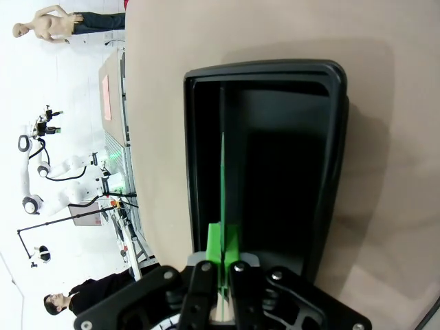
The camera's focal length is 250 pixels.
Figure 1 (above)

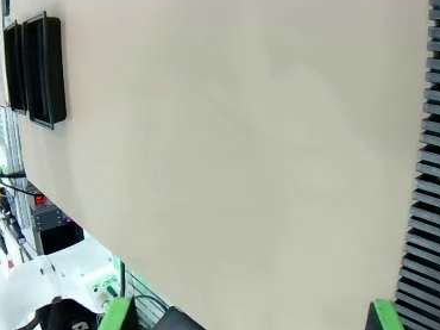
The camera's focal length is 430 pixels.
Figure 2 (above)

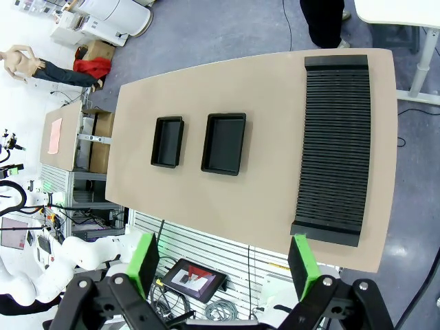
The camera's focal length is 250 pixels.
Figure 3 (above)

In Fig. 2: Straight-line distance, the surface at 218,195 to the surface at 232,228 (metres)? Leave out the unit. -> 0.033
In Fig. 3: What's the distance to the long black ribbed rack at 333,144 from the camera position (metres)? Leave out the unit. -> 0.576
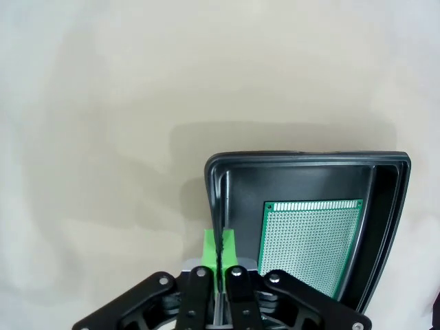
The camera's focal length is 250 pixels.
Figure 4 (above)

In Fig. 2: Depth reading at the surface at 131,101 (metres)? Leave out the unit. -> 0.482
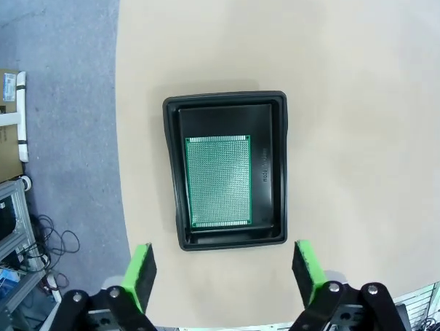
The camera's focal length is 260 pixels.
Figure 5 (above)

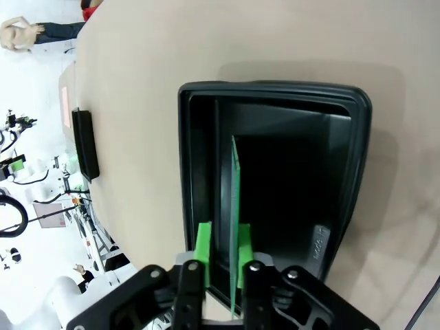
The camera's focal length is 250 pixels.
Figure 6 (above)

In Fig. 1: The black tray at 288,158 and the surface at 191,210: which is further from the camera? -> surface at 191,210
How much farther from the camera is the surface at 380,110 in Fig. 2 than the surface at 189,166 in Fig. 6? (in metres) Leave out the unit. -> 0.046
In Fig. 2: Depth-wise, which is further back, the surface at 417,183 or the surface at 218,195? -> surface at 218,195
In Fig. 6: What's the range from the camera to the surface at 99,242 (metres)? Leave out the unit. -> 1.880
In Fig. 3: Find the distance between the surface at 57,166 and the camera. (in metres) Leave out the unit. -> 1.980
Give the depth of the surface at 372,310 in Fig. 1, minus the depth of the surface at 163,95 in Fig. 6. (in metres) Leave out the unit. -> -0.150
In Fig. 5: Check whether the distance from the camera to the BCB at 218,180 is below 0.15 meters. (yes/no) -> no
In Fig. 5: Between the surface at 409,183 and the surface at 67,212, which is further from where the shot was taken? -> surface at 67,212
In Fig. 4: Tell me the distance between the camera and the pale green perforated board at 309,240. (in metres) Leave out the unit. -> 0.162
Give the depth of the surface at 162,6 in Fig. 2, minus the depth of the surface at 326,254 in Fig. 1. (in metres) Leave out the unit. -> 0.258
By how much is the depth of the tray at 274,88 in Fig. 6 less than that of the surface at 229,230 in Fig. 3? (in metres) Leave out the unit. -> 0.635
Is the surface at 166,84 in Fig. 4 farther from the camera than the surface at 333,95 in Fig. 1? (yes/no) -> yes
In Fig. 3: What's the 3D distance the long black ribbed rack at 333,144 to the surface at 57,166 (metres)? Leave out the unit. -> 2.315
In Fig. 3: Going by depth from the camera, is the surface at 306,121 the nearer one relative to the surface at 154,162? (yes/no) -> yes
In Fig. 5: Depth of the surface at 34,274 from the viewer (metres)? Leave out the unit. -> 1.138
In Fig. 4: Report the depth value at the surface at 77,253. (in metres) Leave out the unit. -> 0.170
